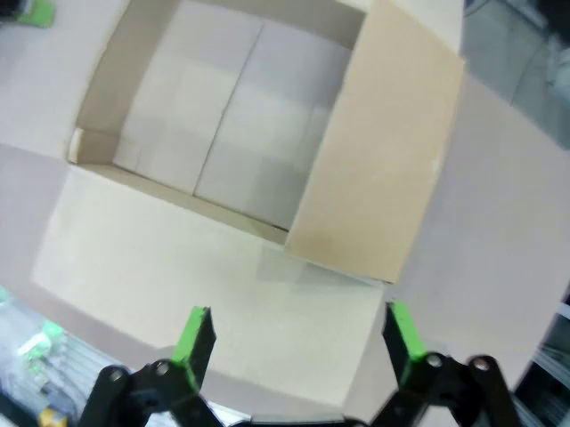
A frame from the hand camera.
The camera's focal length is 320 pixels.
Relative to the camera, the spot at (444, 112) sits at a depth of 10.7 in.
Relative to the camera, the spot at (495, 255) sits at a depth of 16.0 in.
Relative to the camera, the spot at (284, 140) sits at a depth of 14.9 in.
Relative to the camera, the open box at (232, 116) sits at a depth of 14.7 in.
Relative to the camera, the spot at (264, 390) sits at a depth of 10.7 in.
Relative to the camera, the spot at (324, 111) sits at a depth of 14.7 in.
